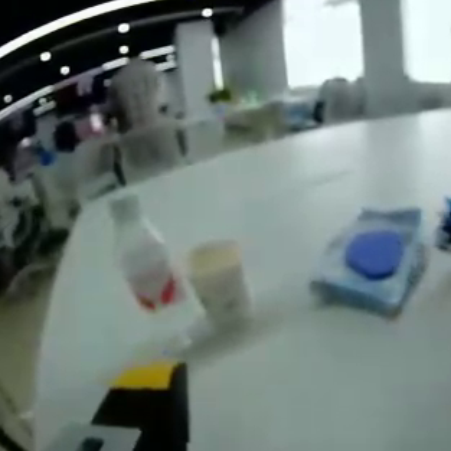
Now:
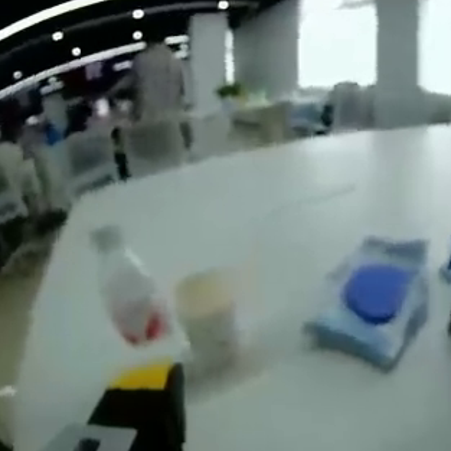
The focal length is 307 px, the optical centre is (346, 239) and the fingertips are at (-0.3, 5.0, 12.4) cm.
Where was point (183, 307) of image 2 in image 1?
[196, 272]
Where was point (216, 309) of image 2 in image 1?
[228, 269]
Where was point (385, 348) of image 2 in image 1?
[388, 297]
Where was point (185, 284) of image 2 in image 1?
[196, 253]
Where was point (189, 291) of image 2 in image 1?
[201, 258]
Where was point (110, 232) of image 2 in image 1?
[127, 202]
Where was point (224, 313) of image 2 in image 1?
[235, 272]
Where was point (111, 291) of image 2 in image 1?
[128, 261]
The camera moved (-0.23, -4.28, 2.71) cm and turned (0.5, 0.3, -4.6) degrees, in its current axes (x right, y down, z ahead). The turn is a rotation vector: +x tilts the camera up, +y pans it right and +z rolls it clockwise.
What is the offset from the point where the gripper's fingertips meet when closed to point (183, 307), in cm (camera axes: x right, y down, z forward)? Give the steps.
Same point in image 1: (196, 272)
Lens distortion: too large to triangulate
Estimated depth ≈ 25.3 cm
Right of the camera ≈ -15.3 cm
Down from the camera ≈ 6.4 cm
Offset = (right, down, depth) - fingertips = (-15.3, 6.4, 25.3) - (-0.3, 5.0, 12.4) = (-15.0, 1.4, 12.9) cm
Between the fingers? no
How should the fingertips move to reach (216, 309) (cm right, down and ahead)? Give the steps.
Same point in image 1: (228, 269)
Lens distortion: too large to triangulate
Estimated depth ≈ 25.7 cm
Right of the camera ≈ -11.9 cm
Down from the camera ≈ 6.4 cm
Offset = (right, down, depth) - fingertips = (-11.9, 6.4, 25.7) - (-0.3, 5.0, 12.4) = (-11.6, 1.4, 13.3) cm
Between the fingers? no
